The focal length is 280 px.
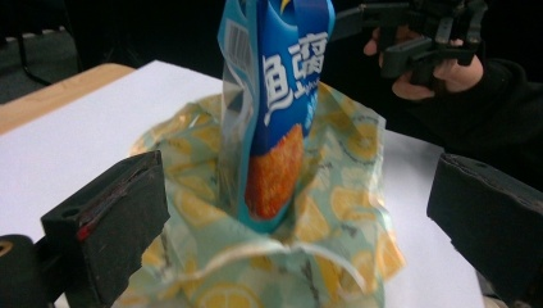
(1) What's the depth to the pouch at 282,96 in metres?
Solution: 0.186
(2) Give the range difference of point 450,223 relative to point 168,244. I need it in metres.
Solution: -0.091
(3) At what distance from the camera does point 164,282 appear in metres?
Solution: 0.155
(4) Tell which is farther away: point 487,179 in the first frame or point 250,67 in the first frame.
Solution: point 250,67 in the first frame
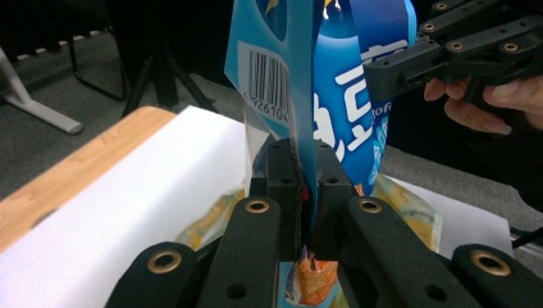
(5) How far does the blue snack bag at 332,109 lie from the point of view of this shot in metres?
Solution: 0.140
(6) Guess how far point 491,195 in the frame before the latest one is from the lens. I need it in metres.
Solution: 0.070
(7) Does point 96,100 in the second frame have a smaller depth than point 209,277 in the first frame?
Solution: no
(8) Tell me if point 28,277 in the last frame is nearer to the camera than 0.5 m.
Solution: yes
